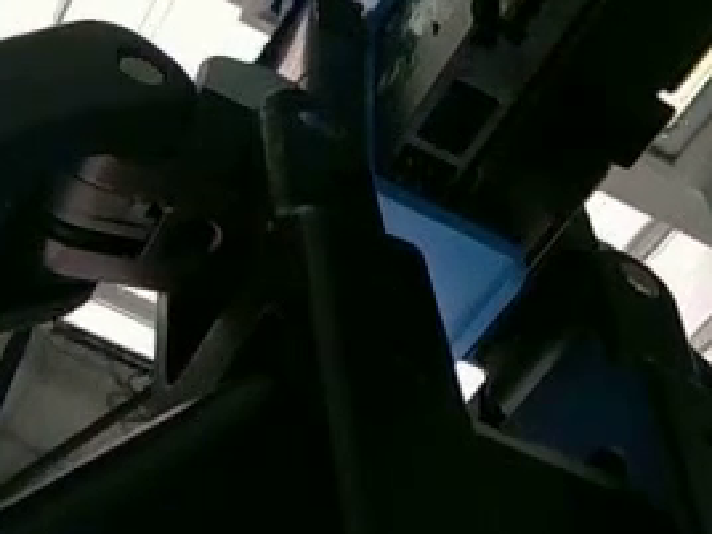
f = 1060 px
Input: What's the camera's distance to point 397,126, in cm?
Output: 12.0
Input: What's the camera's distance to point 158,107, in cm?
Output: 10.4
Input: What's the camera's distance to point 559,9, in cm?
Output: 10.6
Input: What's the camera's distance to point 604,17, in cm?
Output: 10.5
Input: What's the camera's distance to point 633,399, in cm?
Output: 10.0
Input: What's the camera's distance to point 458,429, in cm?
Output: 8.2
